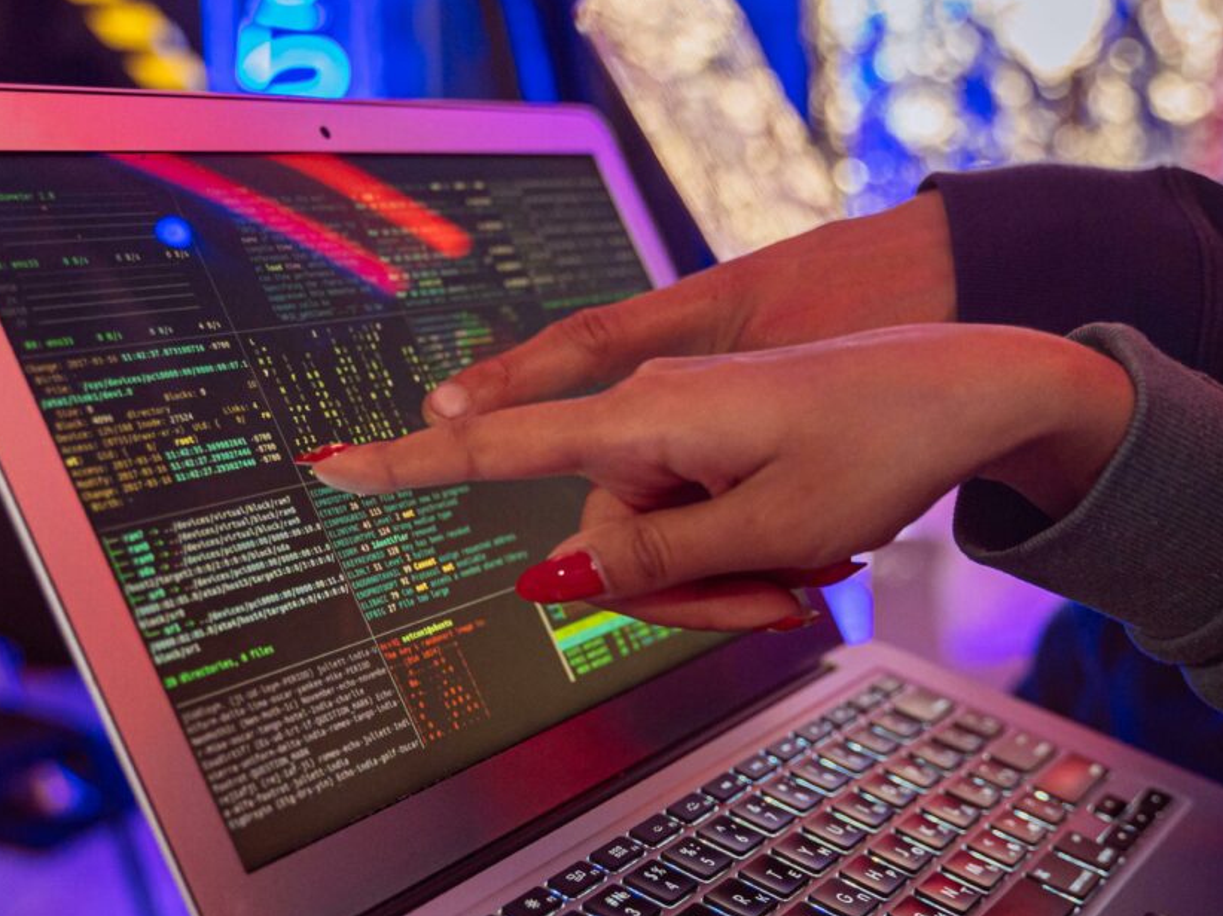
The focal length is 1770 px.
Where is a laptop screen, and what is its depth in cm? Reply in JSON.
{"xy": [267, 378], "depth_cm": 54.8}
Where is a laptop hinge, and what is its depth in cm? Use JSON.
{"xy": [572, 809], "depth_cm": 57.1}
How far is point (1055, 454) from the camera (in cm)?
50.1
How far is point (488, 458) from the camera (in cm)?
44.7
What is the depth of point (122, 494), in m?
0.50
